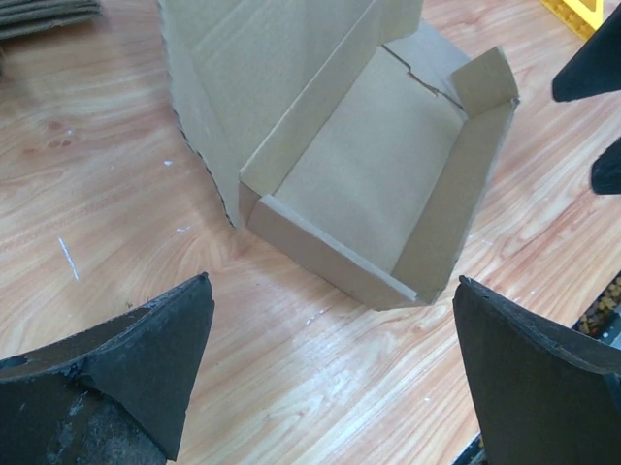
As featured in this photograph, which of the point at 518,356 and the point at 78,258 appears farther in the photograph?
the point at 78,258

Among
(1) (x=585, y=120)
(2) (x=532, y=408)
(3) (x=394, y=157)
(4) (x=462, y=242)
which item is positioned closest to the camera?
(2) (x=532, y=408)

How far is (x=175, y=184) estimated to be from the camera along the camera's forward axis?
0.24 metres

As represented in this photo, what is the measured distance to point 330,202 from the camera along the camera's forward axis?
10.45 inches

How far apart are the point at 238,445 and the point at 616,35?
271 mm

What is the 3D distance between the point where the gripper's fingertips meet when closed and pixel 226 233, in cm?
10.7

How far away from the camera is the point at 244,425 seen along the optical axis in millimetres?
213

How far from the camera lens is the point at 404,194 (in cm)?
28.4

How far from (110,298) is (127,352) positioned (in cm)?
13.6

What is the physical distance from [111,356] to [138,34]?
23.6 cm

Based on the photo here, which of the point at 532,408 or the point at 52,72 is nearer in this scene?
the point at 532,408

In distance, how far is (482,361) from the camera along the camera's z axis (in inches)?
4.60

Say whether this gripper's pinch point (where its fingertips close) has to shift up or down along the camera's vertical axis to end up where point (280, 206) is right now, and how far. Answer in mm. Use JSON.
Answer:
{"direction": "up", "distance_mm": 31}

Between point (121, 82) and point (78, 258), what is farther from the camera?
point (121, 82)

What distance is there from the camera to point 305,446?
8.60 inches

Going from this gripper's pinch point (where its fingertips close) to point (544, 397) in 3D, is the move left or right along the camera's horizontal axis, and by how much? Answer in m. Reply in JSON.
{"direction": "right", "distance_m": 0.040}

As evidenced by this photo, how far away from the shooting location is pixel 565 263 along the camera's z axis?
0.31m

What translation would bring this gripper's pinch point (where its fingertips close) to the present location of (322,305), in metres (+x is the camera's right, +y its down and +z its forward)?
(-0.001, 0.024, 0.095)

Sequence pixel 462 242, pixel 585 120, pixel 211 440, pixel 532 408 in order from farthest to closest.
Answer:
pixel 585 120, pixel 462 242, pixel 211 440, pixel 532 408

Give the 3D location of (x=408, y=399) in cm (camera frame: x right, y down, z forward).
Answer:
(5.8, 9.9, 24.3)

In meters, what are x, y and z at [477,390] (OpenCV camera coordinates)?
(0.050, 0.047, 0.121)

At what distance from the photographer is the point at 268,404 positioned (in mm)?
219

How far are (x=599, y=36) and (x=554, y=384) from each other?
0.627 feet

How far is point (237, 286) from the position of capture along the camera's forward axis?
233 mm

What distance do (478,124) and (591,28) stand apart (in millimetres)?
222

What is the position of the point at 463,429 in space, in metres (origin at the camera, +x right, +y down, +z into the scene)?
(0.093, 0.120, 0.247)

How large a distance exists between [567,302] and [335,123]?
0.22 m
